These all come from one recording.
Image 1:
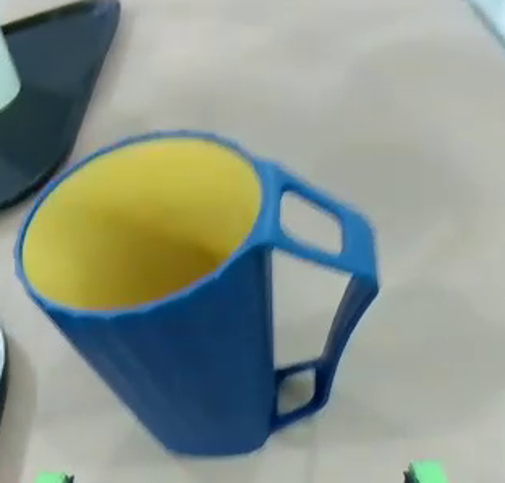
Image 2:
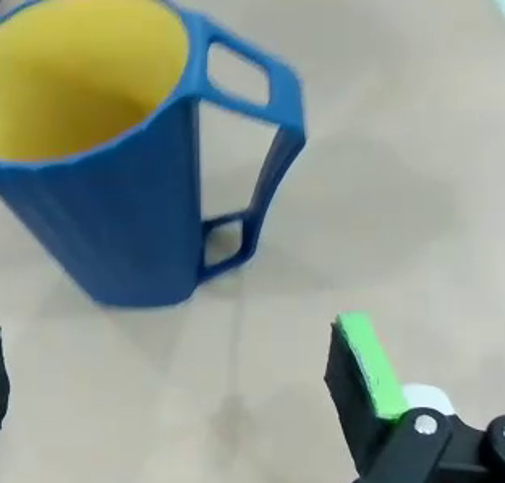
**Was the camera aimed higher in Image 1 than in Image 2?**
yes

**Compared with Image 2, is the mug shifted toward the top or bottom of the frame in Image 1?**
bottom

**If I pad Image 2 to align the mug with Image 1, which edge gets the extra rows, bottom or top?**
top

